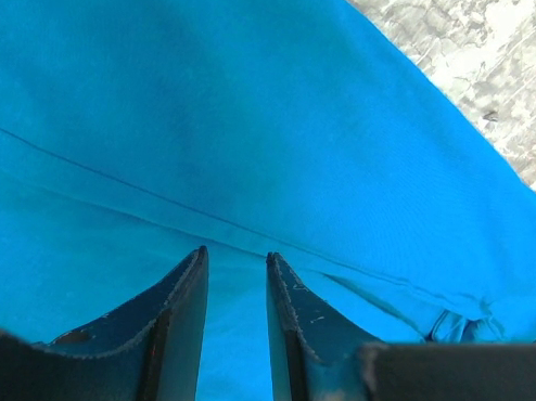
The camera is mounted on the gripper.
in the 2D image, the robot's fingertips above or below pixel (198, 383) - above
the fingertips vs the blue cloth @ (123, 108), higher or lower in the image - lower
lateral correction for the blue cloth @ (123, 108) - left
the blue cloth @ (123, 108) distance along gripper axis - 44 mm
